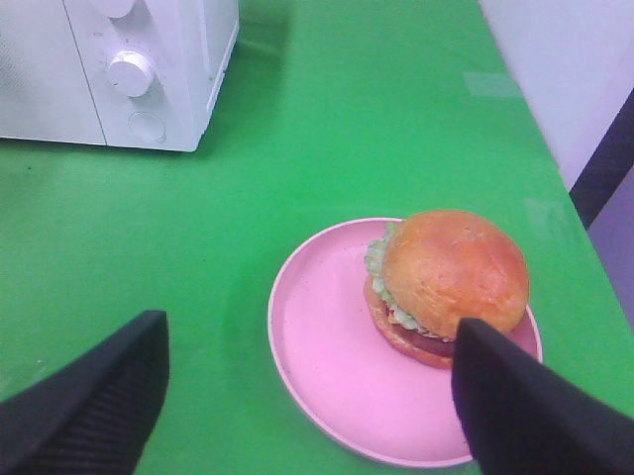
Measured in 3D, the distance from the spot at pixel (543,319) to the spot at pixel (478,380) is 349 mm.
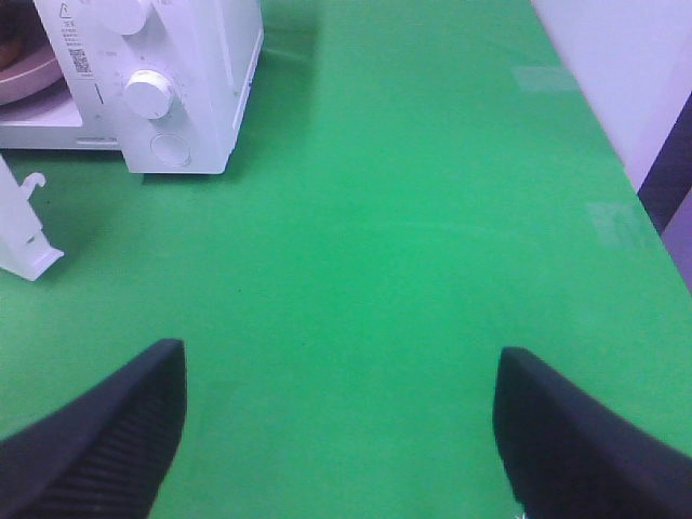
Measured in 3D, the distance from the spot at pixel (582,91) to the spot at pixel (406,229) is 309 mm.
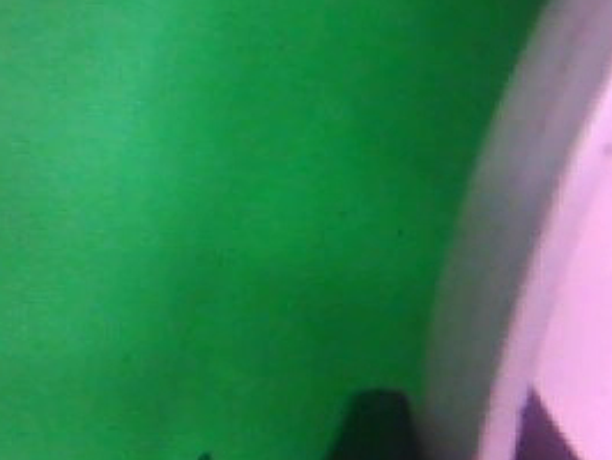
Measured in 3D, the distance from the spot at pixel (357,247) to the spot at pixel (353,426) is 117 mm.
